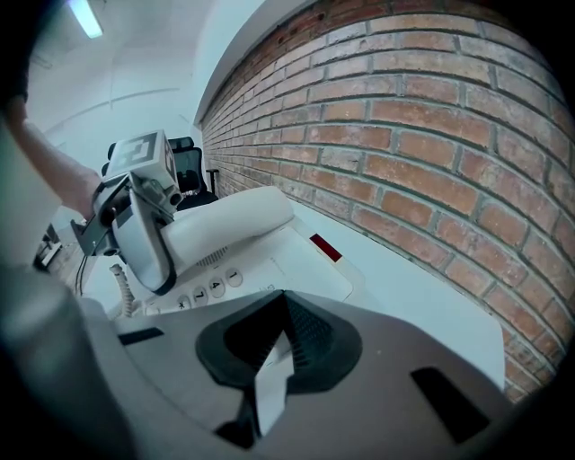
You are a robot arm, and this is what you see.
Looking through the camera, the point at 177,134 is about 163.5 centimetres away.
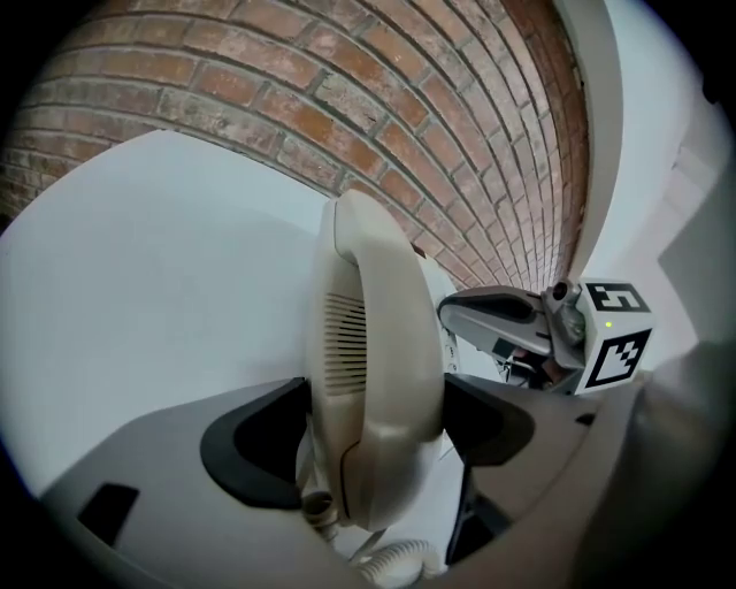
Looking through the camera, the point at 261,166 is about 22.0 centimetres away.
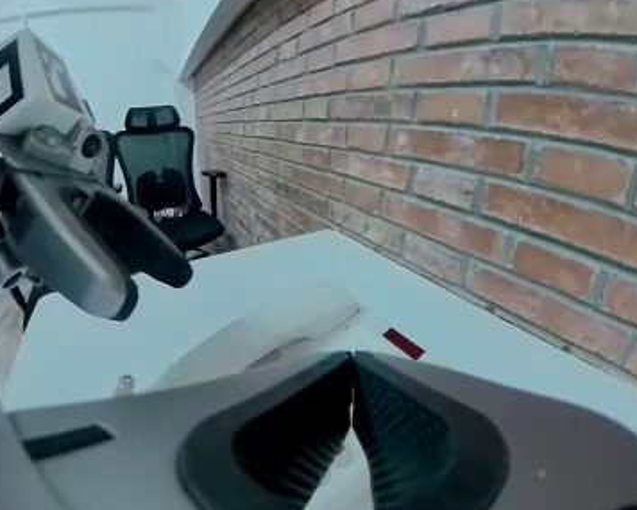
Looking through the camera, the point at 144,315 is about 36.8 centimetres away.
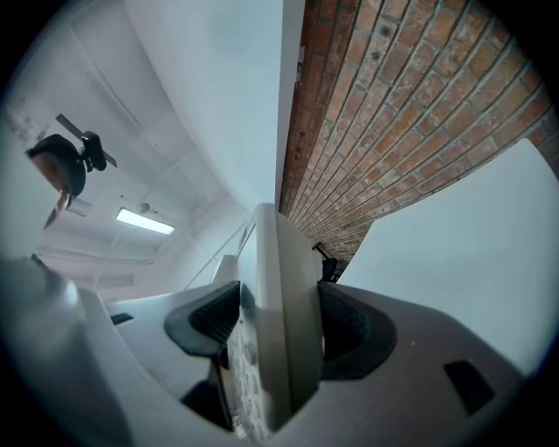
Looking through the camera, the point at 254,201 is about 194.4 centimetres away.
